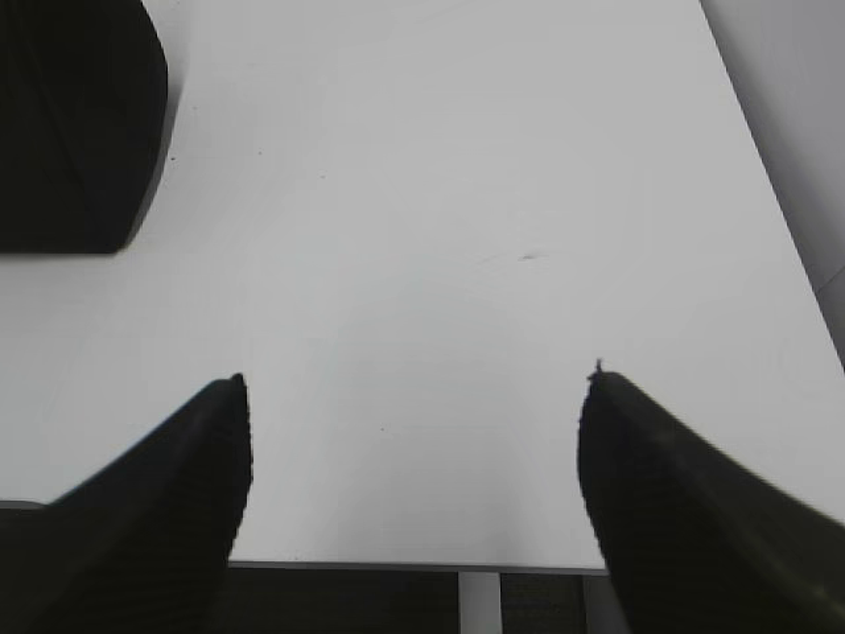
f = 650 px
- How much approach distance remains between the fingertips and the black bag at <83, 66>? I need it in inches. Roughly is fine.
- About 10 in, forward only.
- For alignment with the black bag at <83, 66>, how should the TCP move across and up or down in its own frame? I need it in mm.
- Move the gripper 166 mm left and 40 mm up.
